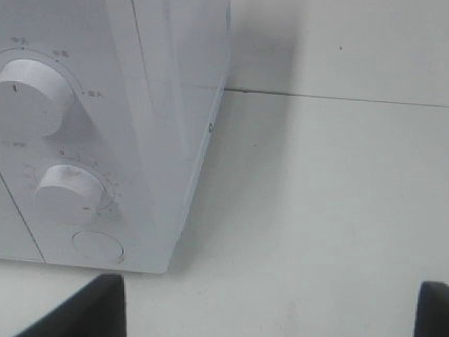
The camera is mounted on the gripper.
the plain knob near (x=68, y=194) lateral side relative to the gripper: left
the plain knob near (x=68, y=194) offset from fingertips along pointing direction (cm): 18
